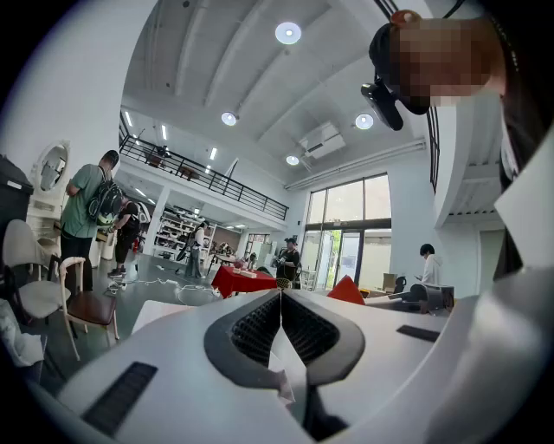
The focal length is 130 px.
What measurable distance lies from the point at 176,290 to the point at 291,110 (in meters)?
6.282

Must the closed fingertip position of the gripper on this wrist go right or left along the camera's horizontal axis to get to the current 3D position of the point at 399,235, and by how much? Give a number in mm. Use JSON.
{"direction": "right", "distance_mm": 3354}

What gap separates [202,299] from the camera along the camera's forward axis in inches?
79.40

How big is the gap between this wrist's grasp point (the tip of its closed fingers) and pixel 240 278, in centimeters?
172.1

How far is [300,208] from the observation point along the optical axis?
6.357 m

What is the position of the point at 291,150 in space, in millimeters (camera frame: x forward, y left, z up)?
(5901, -615, 3634)

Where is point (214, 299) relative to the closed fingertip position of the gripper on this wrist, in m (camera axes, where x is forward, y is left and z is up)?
(2.083, 1.258, -1.401)

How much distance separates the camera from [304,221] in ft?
19.759

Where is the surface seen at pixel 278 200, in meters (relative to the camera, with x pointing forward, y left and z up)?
(6.946, 0.022, 1.281)

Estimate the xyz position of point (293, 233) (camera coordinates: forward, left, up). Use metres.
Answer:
(6.143, -0.717, -0.430)

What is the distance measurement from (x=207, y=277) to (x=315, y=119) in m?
6.531

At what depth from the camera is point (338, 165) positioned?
4786 mm

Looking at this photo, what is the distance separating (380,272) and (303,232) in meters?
3.471

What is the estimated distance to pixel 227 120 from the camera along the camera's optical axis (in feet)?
12.040

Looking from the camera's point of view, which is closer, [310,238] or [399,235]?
[399,235]

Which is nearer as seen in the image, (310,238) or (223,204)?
(223,204)

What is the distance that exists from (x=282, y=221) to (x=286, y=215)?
0.576 meters

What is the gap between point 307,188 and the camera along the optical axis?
254.88 inches

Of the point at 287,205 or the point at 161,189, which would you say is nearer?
the point at 161,189

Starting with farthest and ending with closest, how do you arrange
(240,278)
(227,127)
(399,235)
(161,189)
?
1. (227,127)
2. (161,189)
3. (399,235)
4. (240,278)

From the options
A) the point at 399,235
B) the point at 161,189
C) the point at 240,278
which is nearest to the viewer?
the point at 240,278

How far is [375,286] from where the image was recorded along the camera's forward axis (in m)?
3.179

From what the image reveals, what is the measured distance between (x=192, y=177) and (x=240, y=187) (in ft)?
6.823

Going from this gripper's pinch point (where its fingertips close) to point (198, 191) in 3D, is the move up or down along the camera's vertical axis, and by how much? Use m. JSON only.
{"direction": "up", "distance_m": 1.292}

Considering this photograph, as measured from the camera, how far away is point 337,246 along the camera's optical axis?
466.7 cm

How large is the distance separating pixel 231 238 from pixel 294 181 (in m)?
5.415

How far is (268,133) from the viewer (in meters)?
5.221
